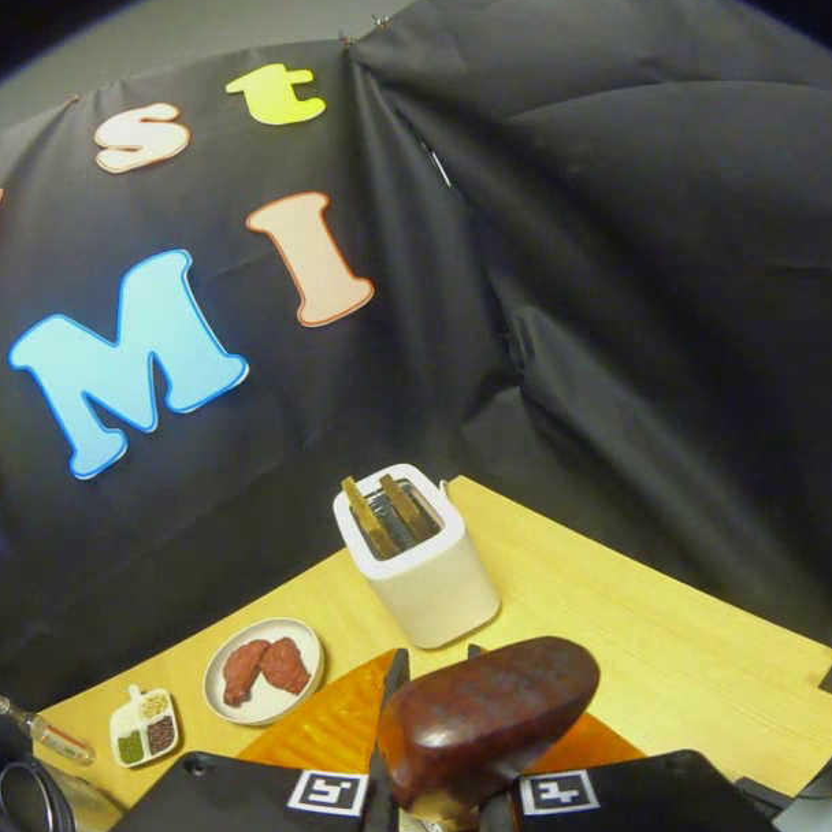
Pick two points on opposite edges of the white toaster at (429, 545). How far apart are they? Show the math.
Actual size: about 12.1 cm
Opposite edges: (365, 580), (466, 525)
Size in the image = sqrt((466 - 365)^2 + (580 - 525)^2) = 115 px
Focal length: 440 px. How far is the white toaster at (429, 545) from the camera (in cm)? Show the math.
Depth = focal length * actual size / size in the image = 440 * 12.1 / 115 = 46.3 cm
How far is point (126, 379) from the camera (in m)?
0.582
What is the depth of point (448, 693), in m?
0.065
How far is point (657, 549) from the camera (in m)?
0.858
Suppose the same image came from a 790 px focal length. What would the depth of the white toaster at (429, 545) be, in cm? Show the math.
Depth = focal length * actual size / size in the image = 790 * 12.1 / 115 = 83.1 cm
